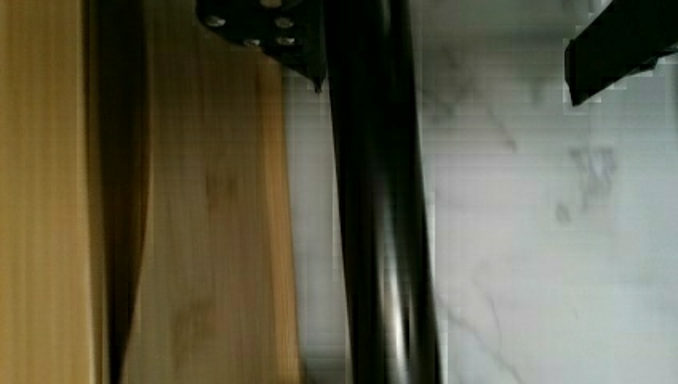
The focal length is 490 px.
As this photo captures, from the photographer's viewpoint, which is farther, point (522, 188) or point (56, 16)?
point (522, 188)

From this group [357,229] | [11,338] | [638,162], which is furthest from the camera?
[638,162]

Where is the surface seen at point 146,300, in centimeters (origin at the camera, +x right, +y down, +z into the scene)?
(-4.1, 2.3, 10.2)

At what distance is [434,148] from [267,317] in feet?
0.305

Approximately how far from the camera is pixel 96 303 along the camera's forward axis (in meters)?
0.084

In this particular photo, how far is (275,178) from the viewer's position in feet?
0.626

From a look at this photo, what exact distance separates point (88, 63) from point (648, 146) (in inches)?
7.47

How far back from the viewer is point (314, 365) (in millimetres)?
206

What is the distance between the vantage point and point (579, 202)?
19.2 centimetres

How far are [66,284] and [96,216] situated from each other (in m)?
0.012

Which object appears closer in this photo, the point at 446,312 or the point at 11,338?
the point at 11,338

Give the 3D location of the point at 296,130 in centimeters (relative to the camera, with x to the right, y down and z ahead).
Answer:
(-2.1, -2.4, 21.1)

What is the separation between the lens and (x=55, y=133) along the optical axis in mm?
85

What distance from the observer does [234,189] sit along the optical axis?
154 mm

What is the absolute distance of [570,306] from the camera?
191 millimetres

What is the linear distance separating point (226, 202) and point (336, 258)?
72 mm

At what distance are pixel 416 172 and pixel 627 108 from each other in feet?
0.395

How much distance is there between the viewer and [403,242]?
0.113m

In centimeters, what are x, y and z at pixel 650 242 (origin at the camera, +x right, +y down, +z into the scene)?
(11.5, 2.1, 18.7)

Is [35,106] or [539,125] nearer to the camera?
[35,106]

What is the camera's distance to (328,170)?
209mm

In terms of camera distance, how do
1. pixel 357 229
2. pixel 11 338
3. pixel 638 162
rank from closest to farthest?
pixel 11 338 → pixel 357 229 → pixel 638 162
